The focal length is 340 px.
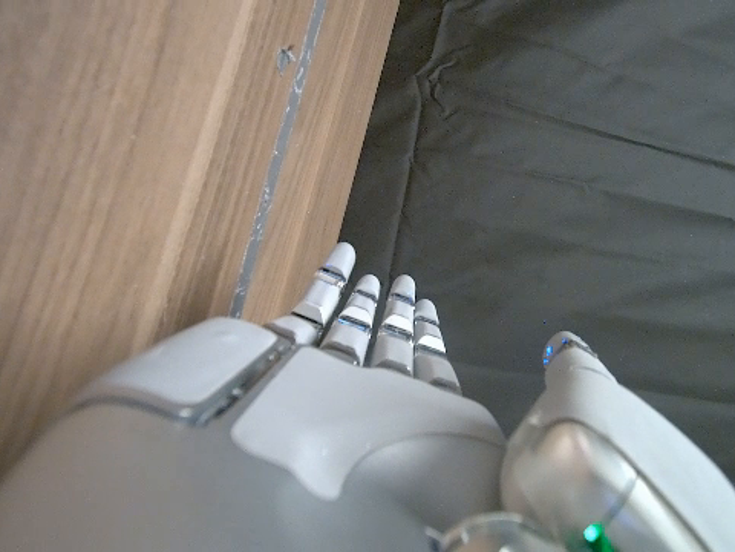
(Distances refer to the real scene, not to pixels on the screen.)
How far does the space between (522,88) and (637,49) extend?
21.0cm

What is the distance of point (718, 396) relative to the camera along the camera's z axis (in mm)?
480

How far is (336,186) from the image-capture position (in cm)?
45.1

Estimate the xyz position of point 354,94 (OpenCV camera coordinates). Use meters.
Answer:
(-0.012, -0.206, 0.434)

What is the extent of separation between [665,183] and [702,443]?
1.343 feet

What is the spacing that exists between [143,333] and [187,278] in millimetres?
34

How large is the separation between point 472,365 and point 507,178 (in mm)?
282

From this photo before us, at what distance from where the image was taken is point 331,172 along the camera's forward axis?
418mm

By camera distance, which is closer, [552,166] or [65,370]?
[65,370]

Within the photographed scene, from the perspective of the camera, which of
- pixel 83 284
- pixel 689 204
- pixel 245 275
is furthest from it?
pixel 689 204

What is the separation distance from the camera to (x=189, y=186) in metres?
0.183

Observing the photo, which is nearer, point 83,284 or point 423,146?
point 83,284

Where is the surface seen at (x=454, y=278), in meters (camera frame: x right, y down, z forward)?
(0.139, 0.004, 0.522)

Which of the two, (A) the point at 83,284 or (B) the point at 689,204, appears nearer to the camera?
(A) the point at 83,284

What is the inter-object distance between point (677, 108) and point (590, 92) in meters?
0.155

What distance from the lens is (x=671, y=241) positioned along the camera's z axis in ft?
1.628

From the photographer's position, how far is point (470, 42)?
1.762 feet

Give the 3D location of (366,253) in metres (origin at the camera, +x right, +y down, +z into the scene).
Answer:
(0.003, -0.031, 0.532)

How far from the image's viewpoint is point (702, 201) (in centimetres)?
49.4

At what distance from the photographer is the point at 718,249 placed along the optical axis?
0.489 meters

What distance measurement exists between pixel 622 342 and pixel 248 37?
606 millimetres

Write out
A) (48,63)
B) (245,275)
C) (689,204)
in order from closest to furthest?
1. (48,63)
2. (245,275)
3. (689,204)

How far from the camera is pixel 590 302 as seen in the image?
50.4cm
